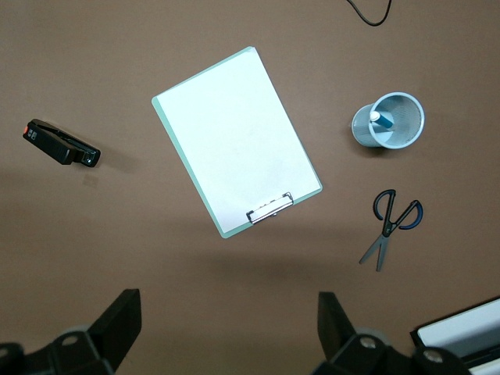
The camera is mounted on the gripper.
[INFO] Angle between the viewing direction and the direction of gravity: 5 deg
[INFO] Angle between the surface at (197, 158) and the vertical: 89 deg
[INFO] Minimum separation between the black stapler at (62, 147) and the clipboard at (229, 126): 13.3 cm
